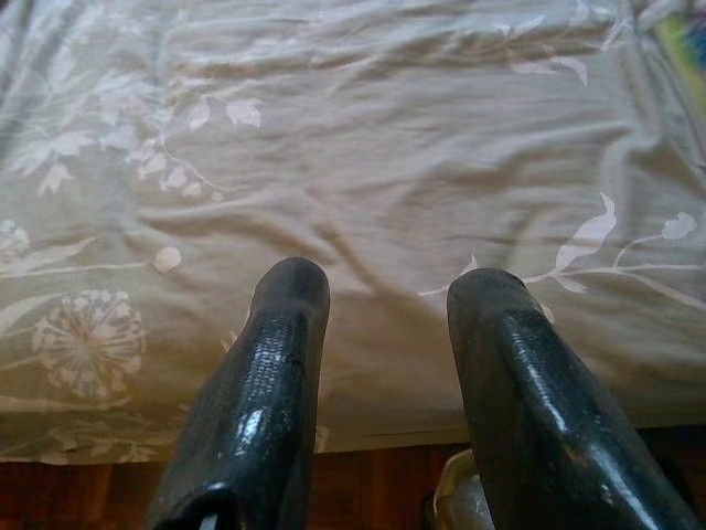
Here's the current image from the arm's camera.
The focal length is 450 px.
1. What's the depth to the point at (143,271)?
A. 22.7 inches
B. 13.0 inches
B
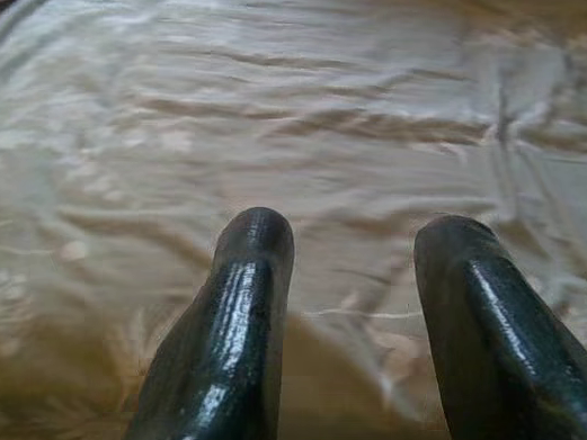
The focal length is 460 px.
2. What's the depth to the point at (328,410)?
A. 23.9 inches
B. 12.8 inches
B
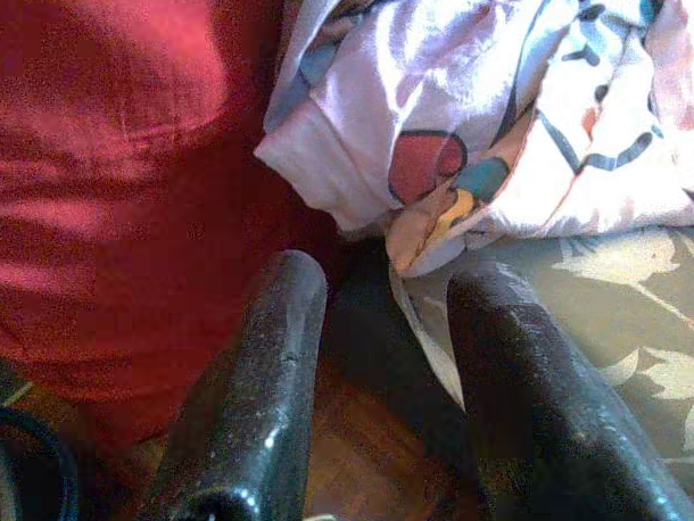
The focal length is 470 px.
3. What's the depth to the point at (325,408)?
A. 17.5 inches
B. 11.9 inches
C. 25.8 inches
C
